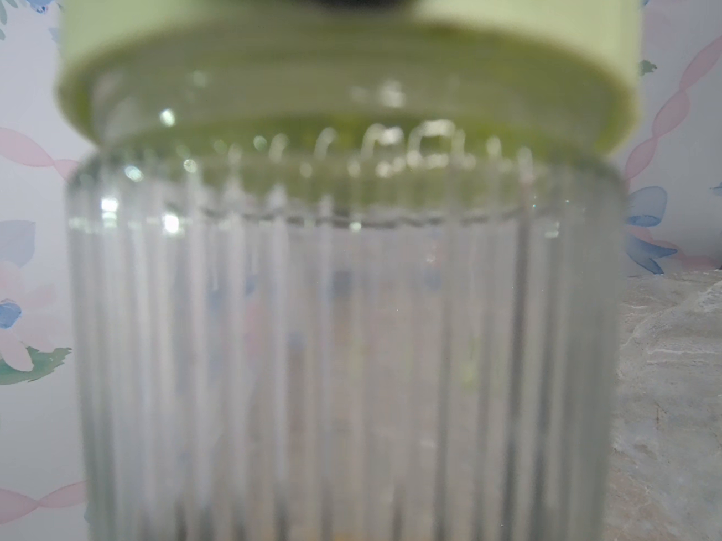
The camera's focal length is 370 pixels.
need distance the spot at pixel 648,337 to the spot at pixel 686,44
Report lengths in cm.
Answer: From the spot at pixel 648,337 to the spot at pixel 686,44 it is 31.8 centimetres.
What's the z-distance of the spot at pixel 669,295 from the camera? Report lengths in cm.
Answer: The range from the camera to the spot at pixel 669,295 is 51.4 centimetres.
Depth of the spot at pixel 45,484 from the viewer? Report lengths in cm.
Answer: The distance from the camera to the spot at pixel 45,484 comes out to 41.8 centimetres.
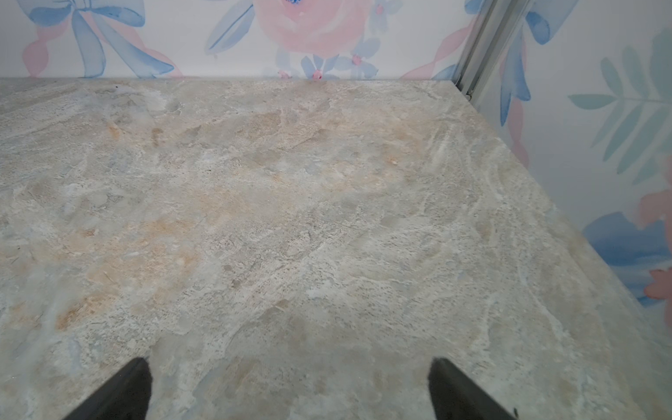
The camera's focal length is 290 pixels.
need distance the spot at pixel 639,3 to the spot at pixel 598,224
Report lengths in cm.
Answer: From the spot at pixel 639,3 to the spot at pixel 598,224 it is 16.6 centimetres.
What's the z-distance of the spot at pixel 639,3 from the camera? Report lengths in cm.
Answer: The range from the camera to the spot at pixel 639,3 is 26.5 centimetres.
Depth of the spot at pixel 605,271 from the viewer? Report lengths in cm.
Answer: The distance from the camera to the spot at pixel 605,271 comes out to 25.1 centimetres.
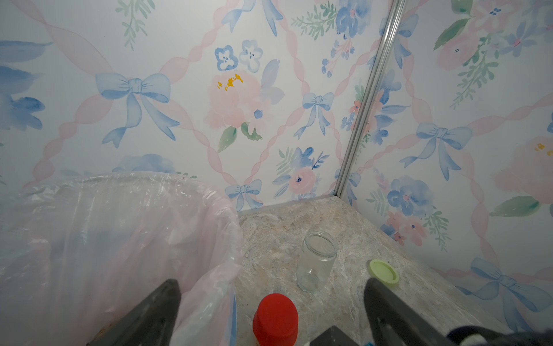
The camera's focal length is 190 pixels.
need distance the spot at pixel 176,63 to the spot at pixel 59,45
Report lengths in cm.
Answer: From the spot at pixel 176,63 to the spot at pixel 59,45 it is 20.3 centimetres.
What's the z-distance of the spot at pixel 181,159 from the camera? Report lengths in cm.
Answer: The range from the camera to the spot at pixel 181,159 is 56.6 centimetres.
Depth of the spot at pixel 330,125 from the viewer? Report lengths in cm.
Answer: The distance from the camera to the spot at pixel 330,125 comes out to 78.5 centimetres.
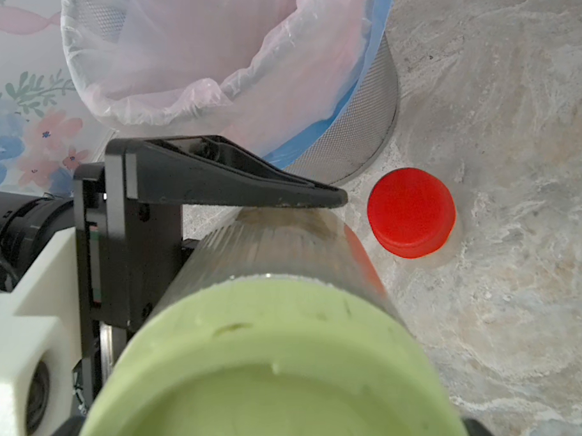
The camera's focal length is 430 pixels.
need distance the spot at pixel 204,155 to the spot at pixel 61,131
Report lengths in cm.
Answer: From the spot at pixel 204,155 to the spot at pixel 61,131 it is 65.2 centimetres.
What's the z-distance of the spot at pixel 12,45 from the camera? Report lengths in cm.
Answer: The range from the camera to the spot at pixel 12,45 is 59.7 centimetres.
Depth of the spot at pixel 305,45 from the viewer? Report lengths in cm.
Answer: The distance from the camera to the spot at pixel 305,45 comes out to 26.0 centimetres.
